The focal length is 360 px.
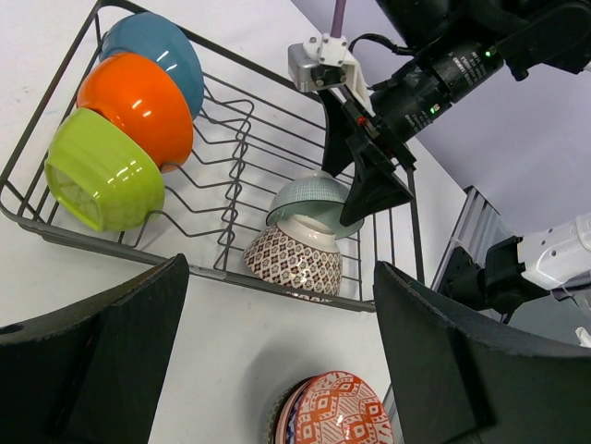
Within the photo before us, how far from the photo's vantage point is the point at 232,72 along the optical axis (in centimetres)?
54.5

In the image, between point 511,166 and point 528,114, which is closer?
point 528,114

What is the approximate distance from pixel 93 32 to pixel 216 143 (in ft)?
0.67

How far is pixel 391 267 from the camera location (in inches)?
5.19

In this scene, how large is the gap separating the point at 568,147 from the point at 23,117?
82.1 centimetres

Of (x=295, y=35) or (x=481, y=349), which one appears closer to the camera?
(x=481, y=349)

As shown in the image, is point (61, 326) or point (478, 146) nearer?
point (61, 326)

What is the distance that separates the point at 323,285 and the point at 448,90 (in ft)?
0.68

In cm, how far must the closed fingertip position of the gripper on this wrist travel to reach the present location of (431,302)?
6.8

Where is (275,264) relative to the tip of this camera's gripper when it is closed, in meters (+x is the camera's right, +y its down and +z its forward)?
(-0.012, 0.021, 0.202)

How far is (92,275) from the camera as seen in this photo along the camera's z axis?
13.65 inches

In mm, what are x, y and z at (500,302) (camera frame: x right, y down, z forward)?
(289, 110, 502)

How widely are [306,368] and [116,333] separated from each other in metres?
0.36

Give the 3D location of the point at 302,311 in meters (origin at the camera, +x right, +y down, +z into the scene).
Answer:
(0.010, 0.108, 0.449)

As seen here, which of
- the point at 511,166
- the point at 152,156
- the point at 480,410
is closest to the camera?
the point at 480,410

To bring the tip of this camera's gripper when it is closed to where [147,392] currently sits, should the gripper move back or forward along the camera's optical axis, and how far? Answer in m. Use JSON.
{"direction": "back", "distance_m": 0.039}

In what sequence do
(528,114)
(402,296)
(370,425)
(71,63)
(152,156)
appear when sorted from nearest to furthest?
(402,296)
(152,156)
(370,425)
(71,63)
(528,114)

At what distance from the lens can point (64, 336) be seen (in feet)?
0.23

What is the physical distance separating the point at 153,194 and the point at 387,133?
0.666ft

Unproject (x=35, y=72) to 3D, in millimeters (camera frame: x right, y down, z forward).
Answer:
(-285, -167, 394)

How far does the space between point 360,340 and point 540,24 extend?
380mm

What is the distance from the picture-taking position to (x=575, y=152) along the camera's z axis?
2.108 feet

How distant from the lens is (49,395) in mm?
67

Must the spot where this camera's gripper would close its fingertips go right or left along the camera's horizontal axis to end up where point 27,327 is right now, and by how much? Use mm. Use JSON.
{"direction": "left", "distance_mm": 51}

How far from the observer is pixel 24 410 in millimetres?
63

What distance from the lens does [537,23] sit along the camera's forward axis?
0.25m

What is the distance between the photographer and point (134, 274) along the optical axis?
14.41 inches
